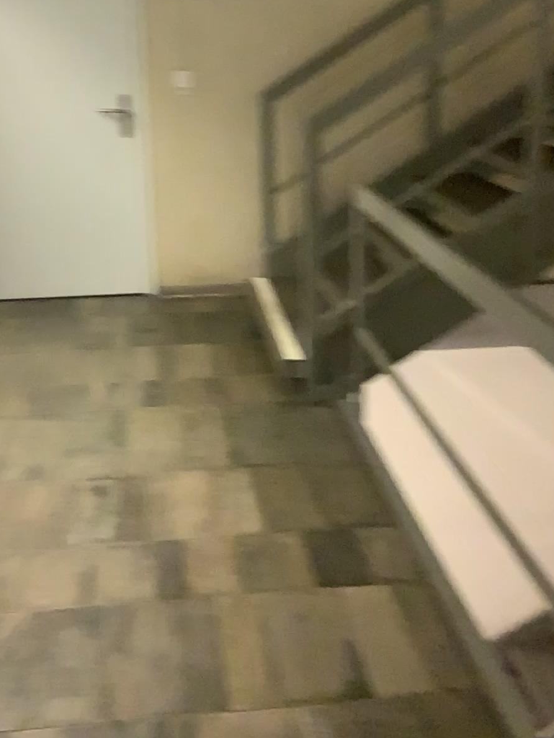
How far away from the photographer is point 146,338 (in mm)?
4779

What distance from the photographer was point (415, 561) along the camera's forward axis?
2878mm

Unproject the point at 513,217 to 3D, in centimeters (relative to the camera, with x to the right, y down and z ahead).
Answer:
(93, -60, 390)

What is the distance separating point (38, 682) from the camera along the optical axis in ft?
7.77

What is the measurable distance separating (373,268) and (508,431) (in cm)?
216

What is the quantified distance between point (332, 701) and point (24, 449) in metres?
1.70

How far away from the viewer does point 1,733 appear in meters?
2.21

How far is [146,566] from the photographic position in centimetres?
286

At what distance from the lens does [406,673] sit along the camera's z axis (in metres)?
2.40

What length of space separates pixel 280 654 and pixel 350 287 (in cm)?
238

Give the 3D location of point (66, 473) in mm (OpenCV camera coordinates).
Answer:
(-719, 355, 3411)

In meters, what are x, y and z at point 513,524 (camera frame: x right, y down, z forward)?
(0.56, 0.37, 2.44)

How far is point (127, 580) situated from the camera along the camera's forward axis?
9.15 ft

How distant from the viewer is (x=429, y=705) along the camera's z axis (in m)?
2.29

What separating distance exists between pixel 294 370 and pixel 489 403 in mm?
1525

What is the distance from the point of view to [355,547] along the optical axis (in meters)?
2.94
